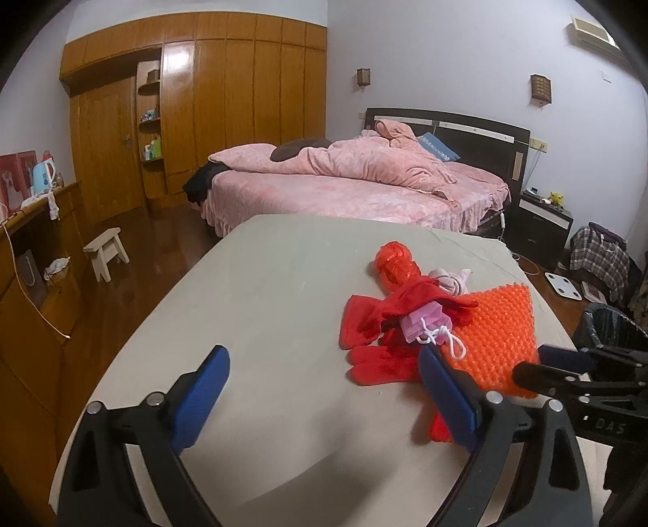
Prompt: Find the real distance, not the image one, between the surface at (120,224) and the surface at (400,118). Use m.
Response: Straight line: 3.40 metres.

Prompt: How much distance separates the camera from the surface at (419,110)? Use m.
Response: I'd estimate 2.06 metres.

Prompt: Which lies at a shorter distance from the camera: the surface at (263,152) or the surface at (433,238)?
Response: I'd say the surface at (433,238).

Prompt: How far away does the surface at (482,297) sit from the point where this was shot? Use m.
Response: It's about 0.22 metres away.

Prompt: Estimate the distance from the camera to the surface at (221,465). Use m.
Response: Around 0.13 metres.

Prompt: Estimate the distance from the camera to the surface at (400,118). Use m.
Response: Roughly 2.26 metres.

Prompt: What is the depth value of the surface at (120,224)? Use m.
Response: Roughly 2.11 metres from the viewpoint.

